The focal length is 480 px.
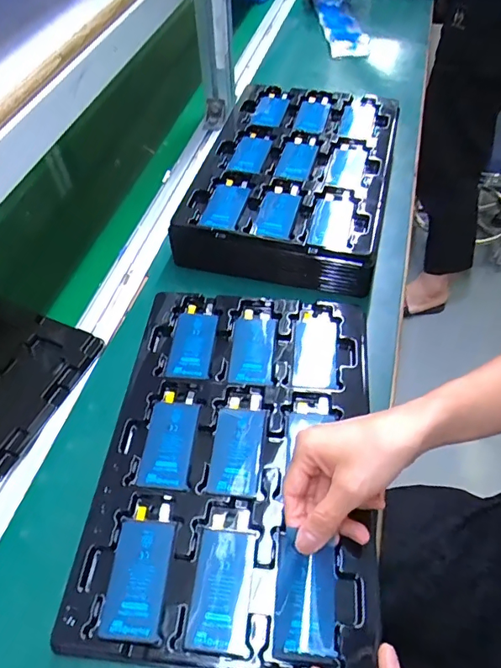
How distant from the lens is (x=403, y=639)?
1.322ft

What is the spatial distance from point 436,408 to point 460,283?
44.62 inches

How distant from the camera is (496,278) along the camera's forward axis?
143.0 cm

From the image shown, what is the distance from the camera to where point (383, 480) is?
0.333 metres

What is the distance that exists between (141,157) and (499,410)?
1.916 feet

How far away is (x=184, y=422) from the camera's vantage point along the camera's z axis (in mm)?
439

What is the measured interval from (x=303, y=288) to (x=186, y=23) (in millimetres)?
472

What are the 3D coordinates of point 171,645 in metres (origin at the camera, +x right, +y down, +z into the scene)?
(-0.055, 0.217, 0.334)

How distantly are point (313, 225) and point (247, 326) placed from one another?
0.137 metres

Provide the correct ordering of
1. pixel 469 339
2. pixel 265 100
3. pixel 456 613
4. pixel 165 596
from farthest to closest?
1. pixel 469 339
2. pixel 265 100
3. pixel 456 613
4. pixel 165 596

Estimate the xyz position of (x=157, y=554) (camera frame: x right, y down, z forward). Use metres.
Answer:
(-0.072, 0.171, 0.371)

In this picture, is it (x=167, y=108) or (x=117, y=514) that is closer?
(x=117, y=514)

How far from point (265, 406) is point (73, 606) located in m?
0.216

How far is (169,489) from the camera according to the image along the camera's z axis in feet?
1.313

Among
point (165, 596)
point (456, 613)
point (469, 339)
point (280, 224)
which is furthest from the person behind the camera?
point (469, 339)

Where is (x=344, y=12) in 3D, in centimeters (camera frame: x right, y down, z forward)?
(17.8, -61.2, 91.2)

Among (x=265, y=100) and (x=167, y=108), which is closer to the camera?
(x=265, y=100)

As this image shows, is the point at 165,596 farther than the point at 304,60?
No

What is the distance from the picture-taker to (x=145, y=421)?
441 mm

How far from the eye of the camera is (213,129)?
74.5cm

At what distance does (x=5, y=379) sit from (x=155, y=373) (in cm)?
15.3

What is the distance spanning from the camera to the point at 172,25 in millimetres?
736

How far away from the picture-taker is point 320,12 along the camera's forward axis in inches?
36.58
